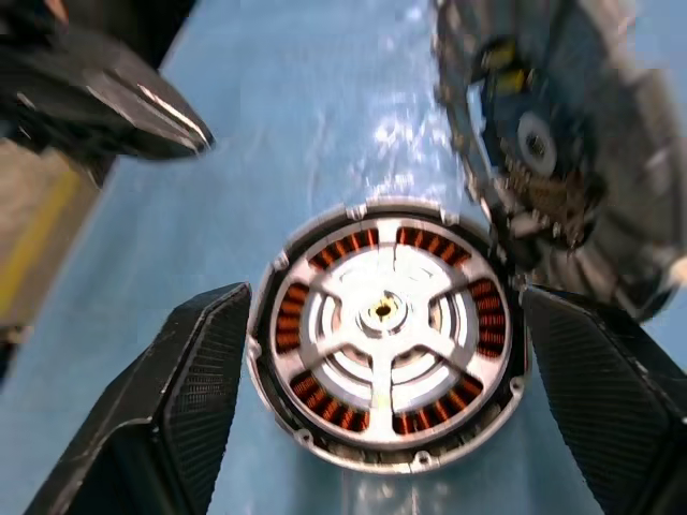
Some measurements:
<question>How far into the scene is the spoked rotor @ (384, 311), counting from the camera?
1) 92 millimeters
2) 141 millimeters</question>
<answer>2)</answer>
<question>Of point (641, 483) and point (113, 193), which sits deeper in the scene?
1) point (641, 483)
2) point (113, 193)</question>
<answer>2)</answer>
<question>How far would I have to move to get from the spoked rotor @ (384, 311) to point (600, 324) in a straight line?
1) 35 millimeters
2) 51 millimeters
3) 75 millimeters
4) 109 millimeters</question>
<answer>3)</answer>
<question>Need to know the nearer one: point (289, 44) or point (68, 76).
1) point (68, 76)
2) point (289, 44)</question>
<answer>1)</answer>
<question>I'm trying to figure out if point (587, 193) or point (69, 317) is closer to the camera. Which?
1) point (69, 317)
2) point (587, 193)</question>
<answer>2)</answer>
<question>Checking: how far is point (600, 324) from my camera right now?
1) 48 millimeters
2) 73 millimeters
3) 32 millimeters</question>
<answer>2)</answer>
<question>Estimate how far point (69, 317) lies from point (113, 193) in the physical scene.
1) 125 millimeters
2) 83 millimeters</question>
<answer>2)</answer>
